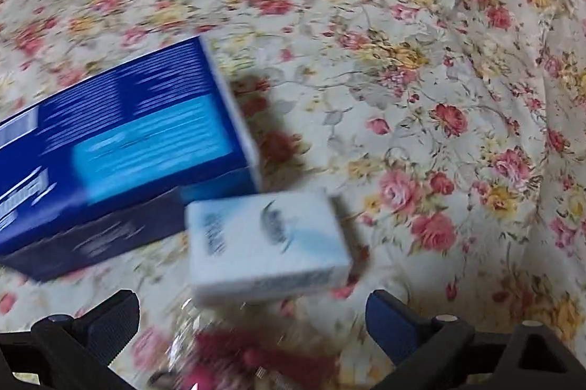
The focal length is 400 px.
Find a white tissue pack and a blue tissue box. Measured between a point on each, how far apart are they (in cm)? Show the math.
White tissue pack: at (267, 245), depth ≈ 17.4 cm
Blue tissue box: at (114, 156), depth ≈ 18.2 cm
Difference in the image plane ≈ 8.4 cm
Depth difference = 18.2 - 17.4 = 0.8 cm
Distance = √(difference in the image plane² + depth difference²) = √(8.4² + 0.8²) = 8.4 cm
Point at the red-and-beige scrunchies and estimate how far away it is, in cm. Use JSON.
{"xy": [251, 366], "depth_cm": 16.3}
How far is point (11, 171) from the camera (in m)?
0.188
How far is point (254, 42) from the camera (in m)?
0.275
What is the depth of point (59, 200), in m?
0.177
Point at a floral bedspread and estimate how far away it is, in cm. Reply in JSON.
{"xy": [436, 35], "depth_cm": 26.7}
